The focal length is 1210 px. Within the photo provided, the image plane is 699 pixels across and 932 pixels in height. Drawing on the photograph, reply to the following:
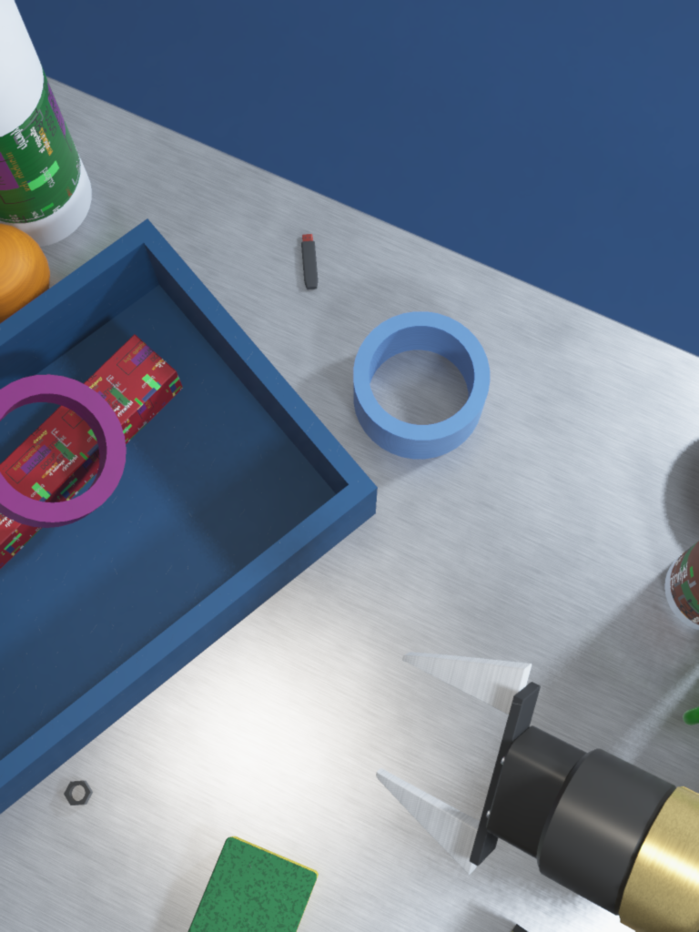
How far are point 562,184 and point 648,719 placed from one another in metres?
1.34

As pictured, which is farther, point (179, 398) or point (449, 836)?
point (179, 398)

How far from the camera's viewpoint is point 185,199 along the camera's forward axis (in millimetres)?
957

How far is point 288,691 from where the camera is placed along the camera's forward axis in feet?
2.79

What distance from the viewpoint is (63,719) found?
0.77 meters

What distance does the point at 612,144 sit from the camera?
2.03 meters

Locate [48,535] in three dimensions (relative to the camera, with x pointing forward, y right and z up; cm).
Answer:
(88.0, -22.0, -5.1)

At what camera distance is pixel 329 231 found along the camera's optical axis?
3.113ft

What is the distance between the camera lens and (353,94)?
6.753ft

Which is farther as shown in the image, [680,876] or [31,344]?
[31,344]

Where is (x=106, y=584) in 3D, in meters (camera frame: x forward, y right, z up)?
(0.869, -0.176, -0.086)

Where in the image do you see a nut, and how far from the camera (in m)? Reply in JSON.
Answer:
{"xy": [70, 789], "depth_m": 0.826}

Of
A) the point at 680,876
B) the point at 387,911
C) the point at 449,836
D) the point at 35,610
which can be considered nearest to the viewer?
the point at 680,876

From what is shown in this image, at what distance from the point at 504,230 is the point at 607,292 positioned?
7.76 inches

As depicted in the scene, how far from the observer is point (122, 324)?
92.5 cm

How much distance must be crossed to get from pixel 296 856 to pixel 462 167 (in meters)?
1.44

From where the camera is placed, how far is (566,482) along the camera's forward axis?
2.926 feet

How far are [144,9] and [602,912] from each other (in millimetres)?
1779
